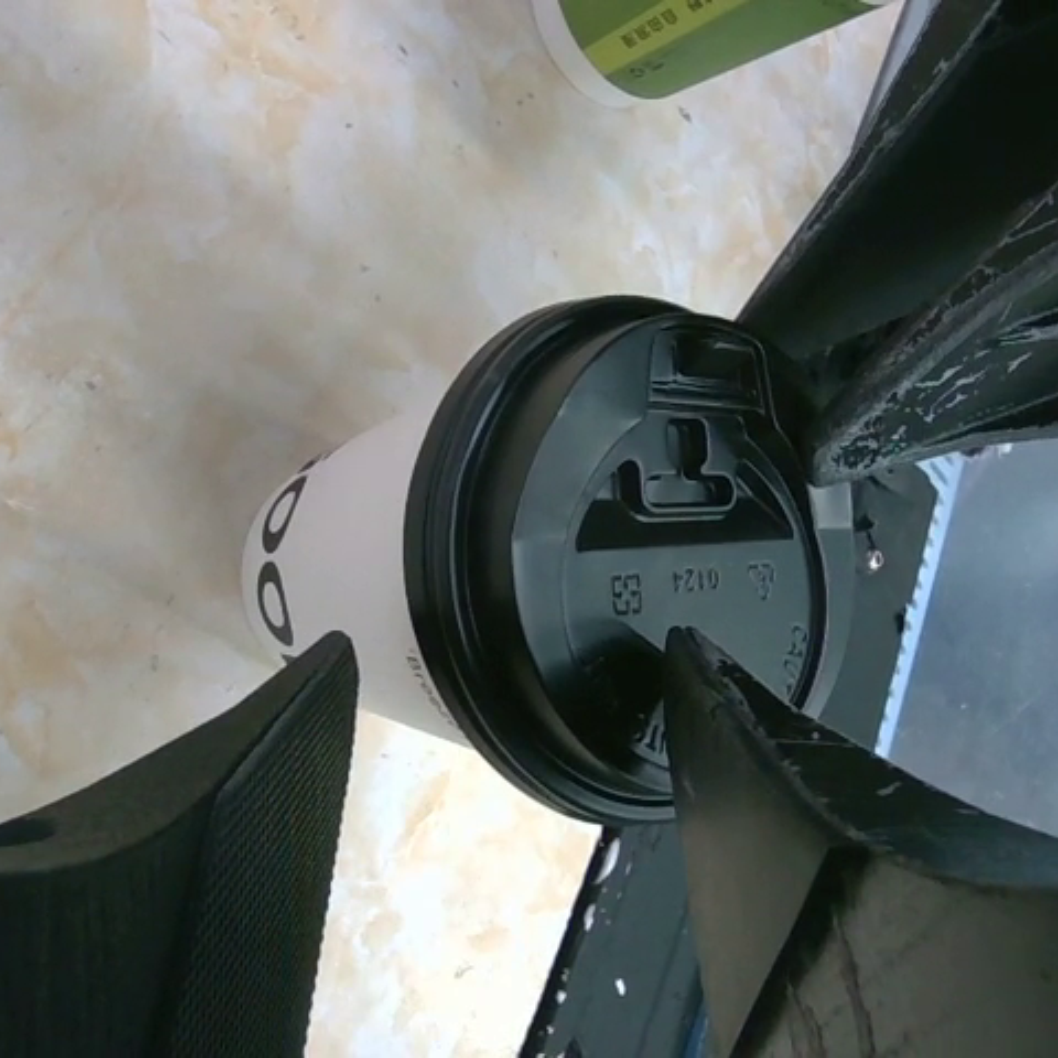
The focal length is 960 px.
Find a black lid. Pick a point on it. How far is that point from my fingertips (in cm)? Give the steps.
Where the fingertips would meet: at (509, 653), depth ≈ 14.9 cm
Black lid: at (607, 494), depth ≈ 14.8 cm
Forward = object depth - fingertip depth = 14.8 - 14.9 = -0.1 cm
Right of the fingertips ≈ 1.5 cm
Down from the fingertips ≈ -2.5 cm
Total distance = √(forward² + right² + down²) = √((-0.1)² + 1.5² + (-2.5)²) = 2.9 cm
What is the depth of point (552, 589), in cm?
14.0
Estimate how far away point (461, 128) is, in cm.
28.6
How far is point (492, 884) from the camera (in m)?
0.274
